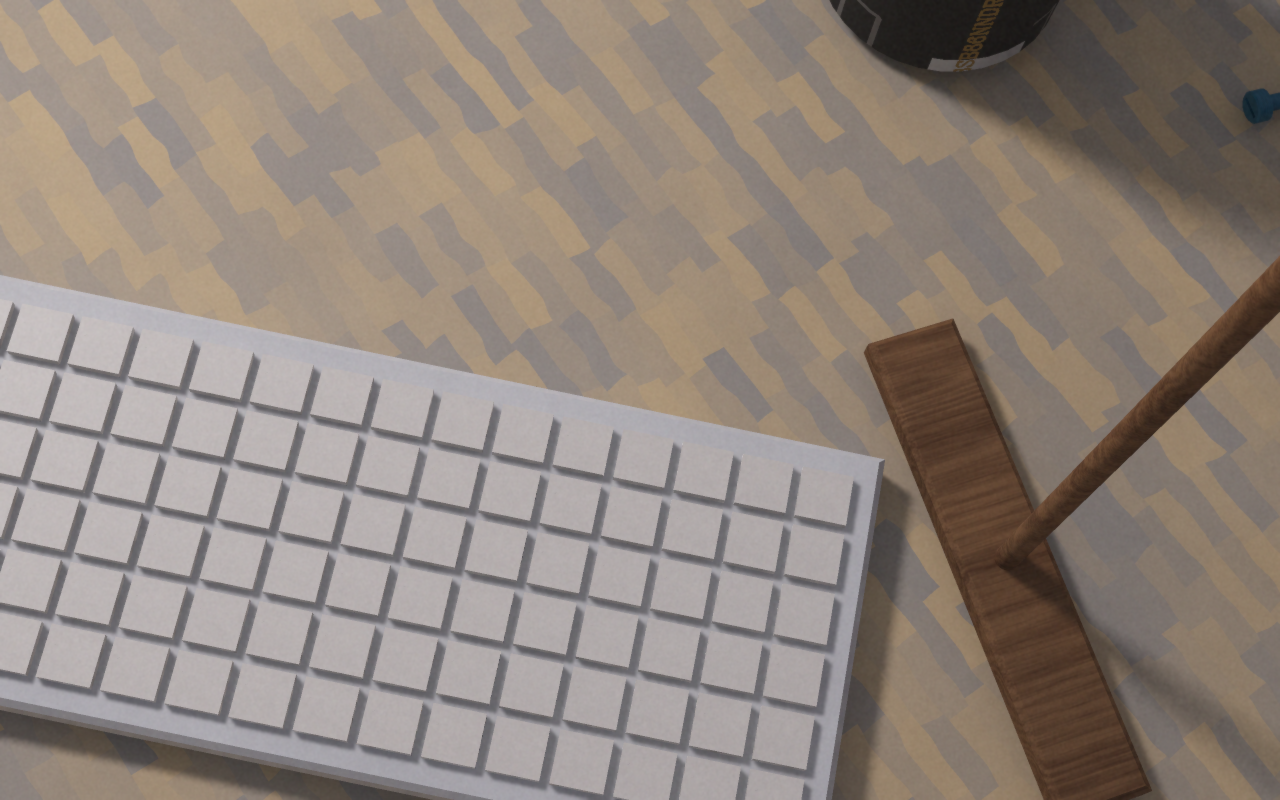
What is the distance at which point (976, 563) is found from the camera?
1.931 ft

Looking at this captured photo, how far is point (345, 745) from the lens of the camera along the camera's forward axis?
0.554m

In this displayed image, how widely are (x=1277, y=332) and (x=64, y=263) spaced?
400 millimetres

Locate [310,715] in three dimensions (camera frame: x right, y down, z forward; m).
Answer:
(-0.096, 0.092, 0.553)

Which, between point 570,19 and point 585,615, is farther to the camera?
point 570,19

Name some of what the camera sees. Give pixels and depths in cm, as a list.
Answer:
- keyboard (414, 567): 57.3 cm

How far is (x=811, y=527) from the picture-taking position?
586 mm

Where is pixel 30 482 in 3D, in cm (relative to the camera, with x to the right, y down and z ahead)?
(-18.4, 2.5, 57.3)

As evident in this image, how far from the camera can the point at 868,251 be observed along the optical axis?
635mm

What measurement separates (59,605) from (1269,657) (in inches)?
14.60

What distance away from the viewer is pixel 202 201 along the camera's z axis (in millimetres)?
623

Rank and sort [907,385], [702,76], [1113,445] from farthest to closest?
[702,76], [907,385], [1113,445]

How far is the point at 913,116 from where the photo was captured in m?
0.653

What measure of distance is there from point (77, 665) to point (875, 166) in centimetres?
30.4

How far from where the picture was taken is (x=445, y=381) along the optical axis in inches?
23.37

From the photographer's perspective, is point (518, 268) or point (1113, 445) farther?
point (518, 268)

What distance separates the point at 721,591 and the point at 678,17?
209 millimetres

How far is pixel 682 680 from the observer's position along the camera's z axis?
1.860ft
